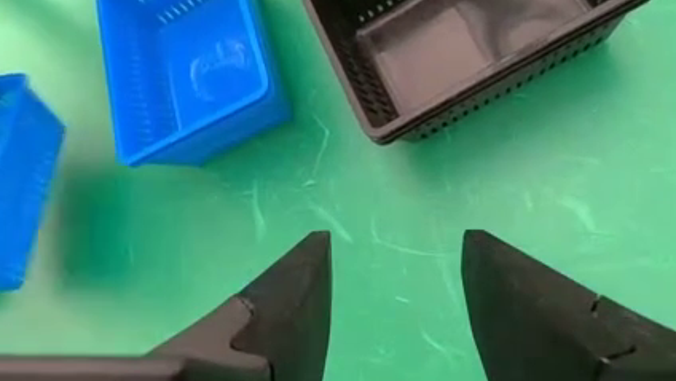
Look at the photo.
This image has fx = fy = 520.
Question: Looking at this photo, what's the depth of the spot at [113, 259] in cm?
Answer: ~39.7cm

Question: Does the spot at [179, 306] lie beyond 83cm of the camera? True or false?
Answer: False

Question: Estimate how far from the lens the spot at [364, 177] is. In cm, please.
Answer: ~33.1cm

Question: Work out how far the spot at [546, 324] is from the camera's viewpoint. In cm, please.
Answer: ~7.1cm

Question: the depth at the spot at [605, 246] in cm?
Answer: ~26.7cm

